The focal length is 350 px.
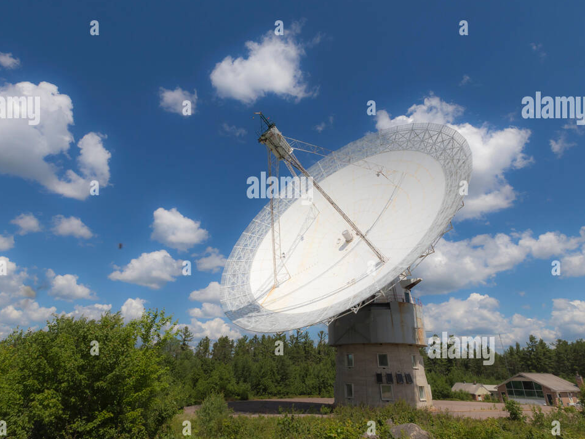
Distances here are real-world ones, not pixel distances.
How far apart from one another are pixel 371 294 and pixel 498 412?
85.3 ft

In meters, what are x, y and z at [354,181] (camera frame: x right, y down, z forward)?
(6.11, -3.77, 34.88)

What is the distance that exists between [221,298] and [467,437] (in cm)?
2136

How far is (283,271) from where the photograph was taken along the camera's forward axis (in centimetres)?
3265

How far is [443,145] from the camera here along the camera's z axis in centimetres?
2779

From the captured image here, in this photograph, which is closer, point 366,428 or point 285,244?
point 366,428

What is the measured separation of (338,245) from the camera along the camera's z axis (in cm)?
3198

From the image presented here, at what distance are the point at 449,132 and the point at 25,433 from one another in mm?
31752

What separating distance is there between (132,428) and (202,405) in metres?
15.9

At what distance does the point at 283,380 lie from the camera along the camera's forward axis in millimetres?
72818

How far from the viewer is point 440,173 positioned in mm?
27238

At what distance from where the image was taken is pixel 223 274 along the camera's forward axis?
34.5 meters

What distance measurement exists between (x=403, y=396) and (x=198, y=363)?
51.1 m

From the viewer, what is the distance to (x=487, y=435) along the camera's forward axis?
1805 centimetres

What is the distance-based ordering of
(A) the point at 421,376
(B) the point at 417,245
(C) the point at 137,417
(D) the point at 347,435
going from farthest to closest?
(A) the point at 421,376 → (B) the point at 417,245 → (C) the point at 137,417 → (D) the point at 347,435

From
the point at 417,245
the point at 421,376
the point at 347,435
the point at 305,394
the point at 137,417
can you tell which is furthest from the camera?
the point at 305,394

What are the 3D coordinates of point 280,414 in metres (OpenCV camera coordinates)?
(-1.12, 18.26, 33.07)

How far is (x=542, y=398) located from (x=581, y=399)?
107ft

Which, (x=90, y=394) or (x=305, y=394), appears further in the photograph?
(x=305, y=394)

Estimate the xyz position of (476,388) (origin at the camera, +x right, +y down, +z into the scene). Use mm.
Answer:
(35300, 32523, 69047)

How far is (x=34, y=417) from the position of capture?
16.2 metres

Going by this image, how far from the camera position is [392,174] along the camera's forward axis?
31.9 meters
